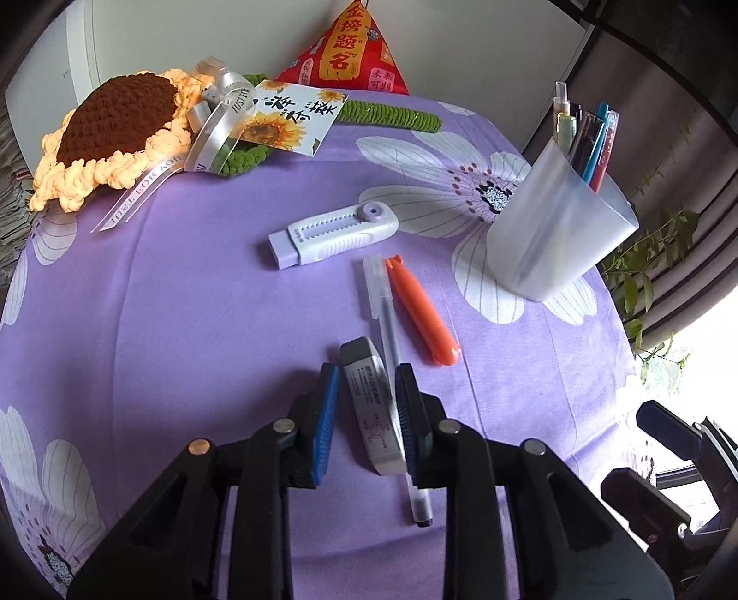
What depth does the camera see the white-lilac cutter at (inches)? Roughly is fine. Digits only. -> 6
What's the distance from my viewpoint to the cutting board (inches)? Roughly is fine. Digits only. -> no cutting board visible
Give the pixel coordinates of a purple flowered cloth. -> (207,300)
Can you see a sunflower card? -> yes
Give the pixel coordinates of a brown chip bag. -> not in view
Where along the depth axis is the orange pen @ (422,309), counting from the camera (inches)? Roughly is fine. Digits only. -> 6
